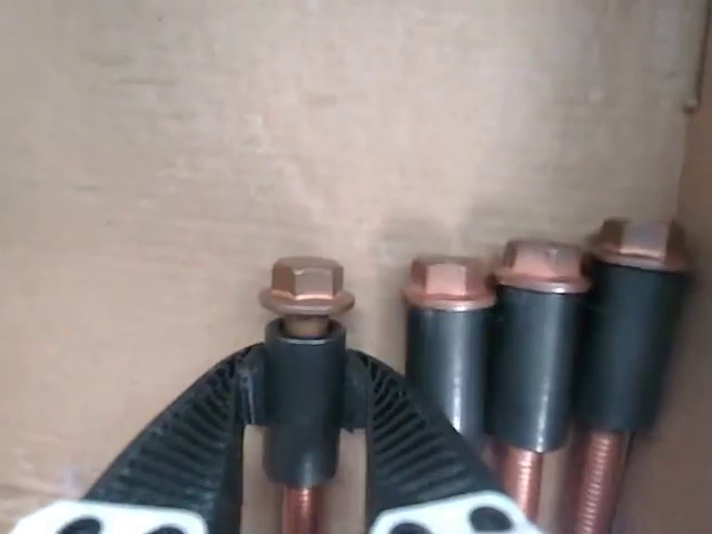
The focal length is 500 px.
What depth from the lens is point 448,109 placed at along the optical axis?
0.122 meters

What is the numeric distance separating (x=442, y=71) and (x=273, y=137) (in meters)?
0.044

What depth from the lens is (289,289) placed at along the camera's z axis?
106 millimetres

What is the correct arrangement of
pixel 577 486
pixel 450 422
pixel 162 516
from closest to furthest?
pixel 162 516 → pixel 450 422 → pixel 577 486

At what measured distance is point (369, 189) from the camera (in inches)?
4.95

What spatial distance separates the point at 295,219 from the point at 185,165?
0.031 m

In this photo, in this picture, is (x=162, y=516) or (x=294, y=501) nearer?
(x=162, y=516)

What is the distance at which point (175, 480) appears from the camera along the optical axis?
0.082 m

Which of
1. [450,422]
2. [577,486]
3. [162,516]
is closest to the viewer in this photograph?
[162,516]

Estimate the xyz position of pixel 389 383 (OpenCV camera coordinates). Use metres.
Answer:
(0.006, 0.025, 0.108)

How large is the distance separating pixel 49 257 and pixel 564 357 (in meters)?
0.131

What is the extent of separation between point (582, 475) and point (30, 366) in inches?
5.73

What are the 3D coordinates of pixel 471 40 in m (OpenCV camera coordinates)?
(0.025, -0.054, 0.119)

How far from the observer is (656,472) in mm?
112

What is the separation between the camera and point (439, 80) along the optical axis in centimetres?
12.1

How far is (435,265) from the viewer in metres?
0.109

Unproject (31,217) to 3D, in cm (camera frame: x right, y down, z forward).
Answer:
(-8.8, -1.3, 13.3)

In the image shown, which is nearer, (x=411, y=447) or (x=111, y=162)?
(x=411, y=447)

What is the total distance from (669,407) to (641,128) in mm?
64

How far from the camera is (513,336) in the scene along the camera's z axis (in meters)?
0.110

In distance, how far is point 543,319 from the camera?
0.107m

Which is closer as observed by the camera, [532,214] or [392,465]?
[392,465]
